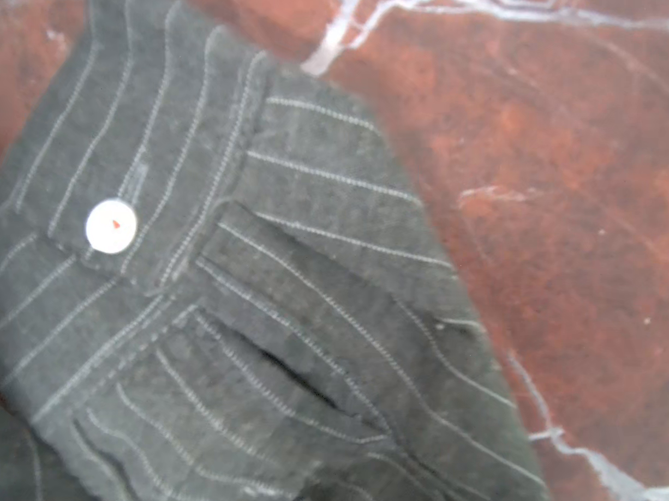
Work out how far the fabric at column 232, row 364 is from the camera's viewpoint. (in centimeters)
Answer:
It's about 9 centimeters away.
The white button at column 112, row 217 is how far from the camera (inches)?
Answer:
That's 4 inches.
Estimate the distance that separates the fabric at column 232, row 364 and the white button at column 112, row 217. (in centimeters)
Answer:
About 5 centimeters.
